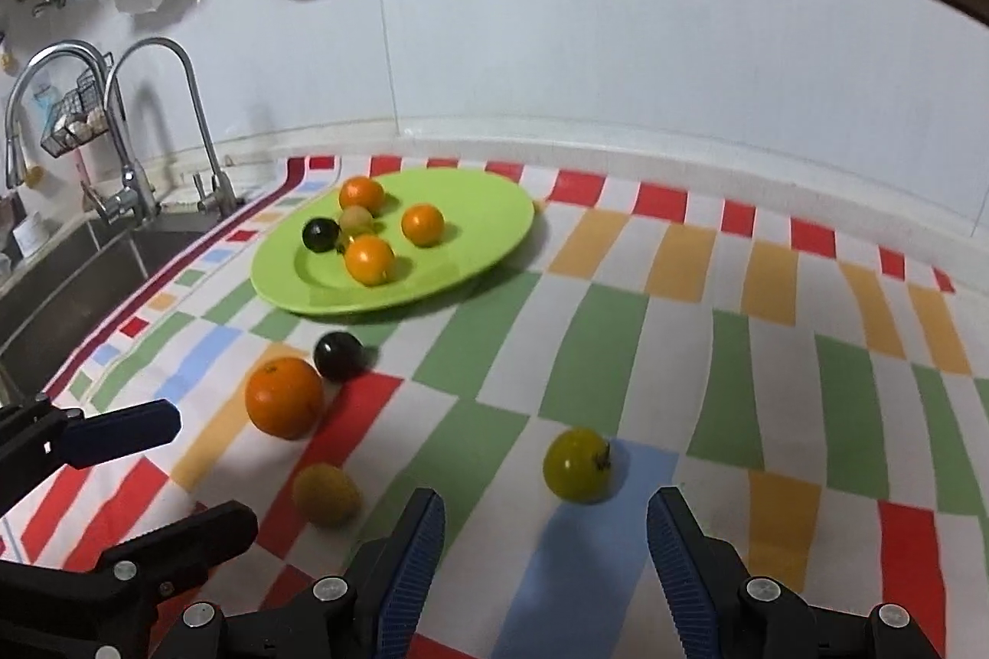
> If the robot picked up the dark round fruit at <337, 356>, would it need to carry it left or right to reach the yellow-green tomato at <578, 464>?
right
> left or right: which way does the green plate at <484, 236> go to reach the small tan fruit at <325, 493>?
left
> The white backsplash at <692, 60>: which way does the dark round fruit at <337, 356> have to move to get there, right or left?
right
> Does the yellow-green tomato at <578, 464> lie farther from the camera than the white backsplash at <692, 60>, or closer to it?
closer
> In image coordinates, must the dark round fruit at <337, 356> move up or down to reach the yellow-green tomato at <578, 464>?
down
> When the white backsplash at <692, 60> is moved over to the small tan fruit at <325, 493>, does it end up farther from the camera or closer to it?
closer
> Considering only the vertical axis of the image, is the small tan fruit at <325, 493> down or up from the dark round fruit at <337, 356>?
down
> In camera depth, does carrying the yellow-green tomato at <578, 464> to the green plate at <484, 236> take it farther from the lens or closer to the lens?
farther
